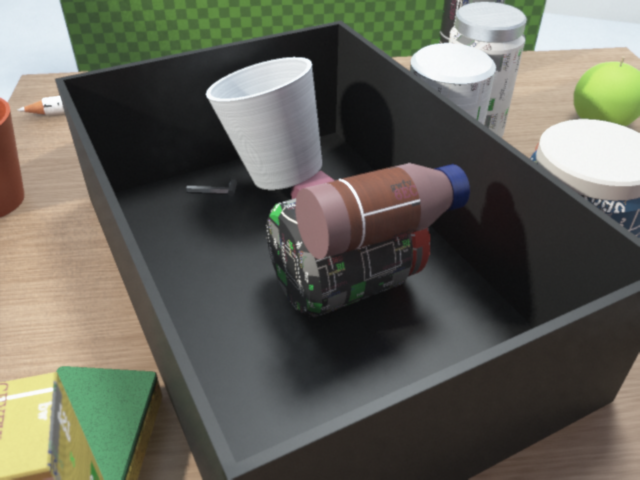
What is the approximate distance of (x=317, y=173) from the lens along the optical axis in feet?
1.81

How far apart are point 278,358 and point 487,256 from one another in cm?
17.9

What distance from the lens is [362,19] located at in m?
1.06

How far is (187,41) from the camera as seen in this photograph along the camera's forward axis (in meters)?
1.05

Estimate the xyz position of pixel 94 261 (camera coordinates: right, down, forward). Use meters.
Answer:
(-0.185, 0.018, 0.516)

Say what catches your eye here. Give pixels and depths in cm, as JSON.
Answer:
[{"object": "cup", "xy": [272, 120], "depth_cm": 49.5}]

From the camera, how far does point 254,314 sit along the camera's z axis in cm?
46.9

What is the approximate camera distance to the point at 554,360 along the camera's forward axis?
1.078 ft

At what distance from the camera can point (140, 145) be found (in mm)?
565

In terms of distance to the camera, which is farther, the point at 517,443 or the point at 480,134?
the point at 480,134

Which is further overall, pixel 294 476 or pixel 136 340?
pixel 136 340

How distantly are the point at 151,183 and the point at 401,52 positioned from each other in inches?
25.76

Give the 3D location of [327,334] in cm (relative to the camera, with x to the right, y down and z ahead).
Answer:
(0.5, 6.8, 45.5)

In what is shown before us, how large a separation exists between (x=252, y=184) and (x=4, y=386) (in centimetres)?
39.9

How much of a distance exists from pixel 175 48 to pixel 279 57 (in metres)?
0.54

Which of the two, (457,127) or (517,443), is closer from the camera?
(517,443)

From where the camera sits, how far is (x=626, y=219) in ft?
1.32

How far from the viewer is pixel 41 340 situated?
1.486 feet
